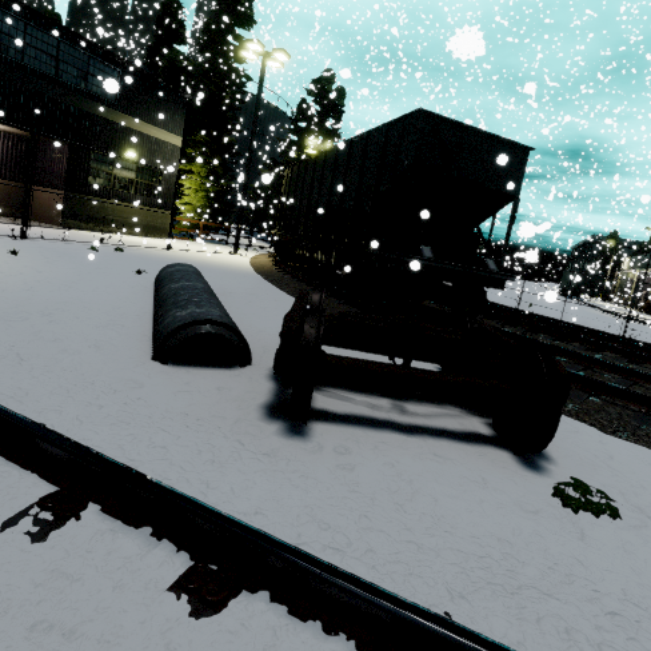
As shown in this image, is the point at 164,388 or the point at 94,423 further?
the point at 164,388

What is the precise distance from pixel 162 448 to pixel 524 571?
221 centimetres

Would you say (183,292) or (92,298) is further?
(92,298)

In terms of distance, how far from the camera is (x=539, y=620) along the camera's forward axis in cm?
193

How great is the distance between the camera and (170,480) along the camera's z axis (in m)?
2.49

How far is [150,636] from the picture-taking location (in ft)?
5.32

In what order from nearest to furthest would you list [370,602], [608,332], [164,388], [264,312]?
[370,602]
[164,388]
[264,312]
[608,332]

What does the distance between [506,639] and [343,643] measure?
0.70 meters

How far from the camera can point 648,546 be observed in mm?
2762

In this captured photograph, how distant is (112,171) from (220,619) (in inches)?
884

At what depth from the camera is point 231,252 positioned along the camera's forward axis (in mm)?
22095

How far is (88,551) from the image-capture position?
1940mm

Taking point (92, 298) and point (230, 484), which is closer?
point (230, 484)

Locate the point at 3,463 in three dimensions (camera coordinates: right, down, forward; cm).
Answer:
(-168, 71, 244)

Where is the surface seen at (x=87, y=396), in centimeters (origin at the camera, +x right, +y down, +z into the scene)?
(-180, 53, 346)

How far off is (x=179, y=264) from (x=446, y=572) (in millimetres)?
8418

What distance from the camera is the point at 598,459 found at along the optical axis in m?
4.01

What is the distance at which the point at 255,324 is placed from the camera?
7.19m

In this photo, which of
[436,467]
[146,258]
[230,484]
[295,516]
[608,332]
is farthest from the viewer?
[608,332]

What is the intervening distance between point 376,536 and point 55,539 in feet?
4.85

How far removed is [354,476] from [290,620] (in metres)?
1.39

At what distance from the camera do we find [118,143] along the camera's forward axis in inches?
786

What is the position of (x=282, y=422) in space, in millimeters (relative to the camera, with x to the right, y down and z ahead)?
(-354, 803, 3715)
